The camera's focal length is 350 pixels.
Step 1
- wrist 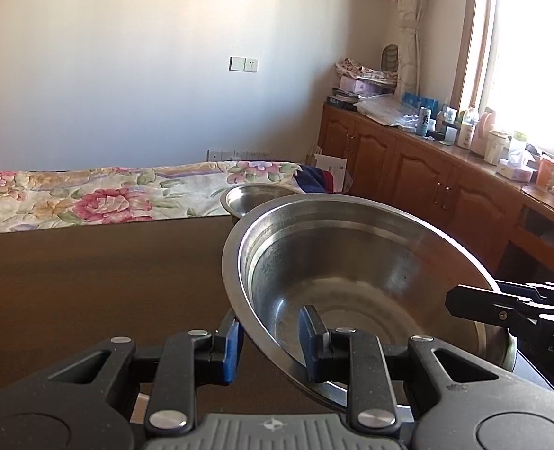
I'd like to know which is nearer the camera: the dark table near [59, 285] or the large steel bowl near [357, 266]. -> the large steel bowl
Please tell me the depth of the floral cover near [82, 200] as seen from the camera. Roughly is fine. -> 3 feet
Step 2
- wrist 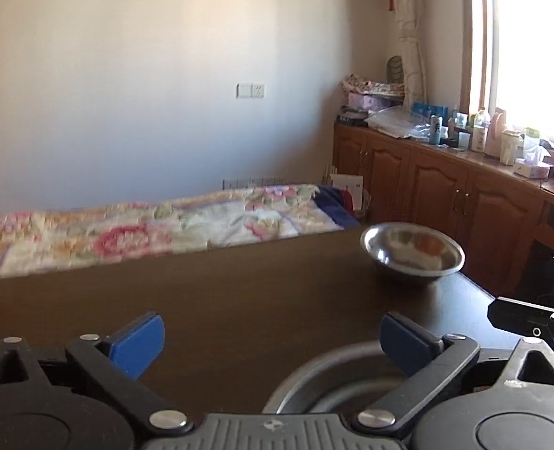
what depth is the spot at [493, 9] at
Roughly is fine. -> 5 feet
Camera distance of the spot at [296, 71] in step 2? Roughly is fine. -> 7 feet
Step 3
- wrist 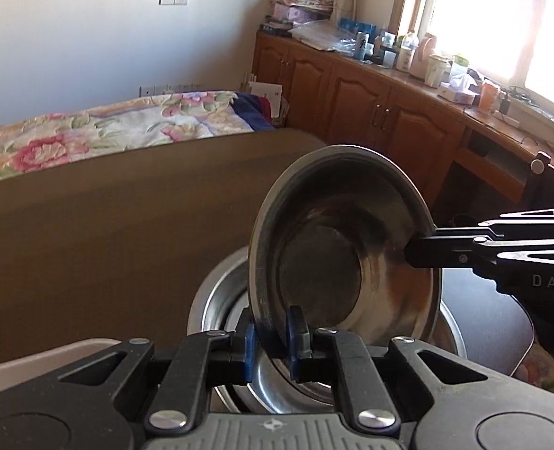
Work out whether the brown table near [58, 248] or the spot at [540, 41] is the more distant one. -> the spot at [540, 41]
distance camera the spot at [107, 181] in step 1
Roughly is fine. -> 4 feet
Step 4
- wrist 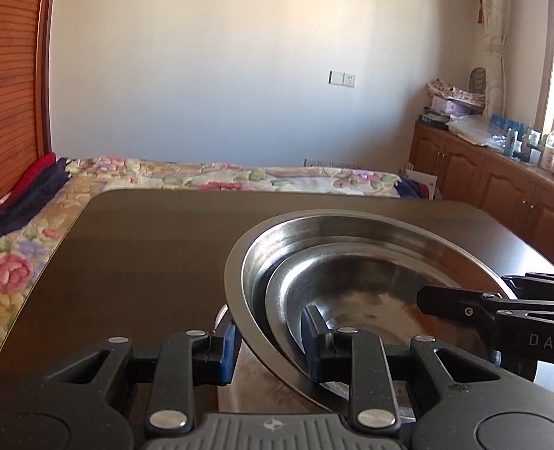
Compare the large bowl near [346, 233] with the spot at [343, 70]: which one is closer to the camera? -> the large bowl near [346, 233]
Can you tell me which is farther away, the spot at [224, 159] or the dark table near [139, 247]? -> the spot at [224, 159]
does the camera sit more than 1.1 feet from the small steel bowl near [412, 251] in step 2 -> yes
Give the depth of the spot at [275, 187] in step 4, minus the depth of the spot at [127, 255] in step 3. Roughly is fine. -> 3 feet
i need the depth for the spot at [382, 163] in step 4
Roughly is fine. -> 8 feet
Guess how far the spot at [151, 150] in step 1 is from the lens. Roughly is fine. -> 7 feet
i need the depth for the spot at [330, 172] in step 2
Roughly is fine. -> 8 feet
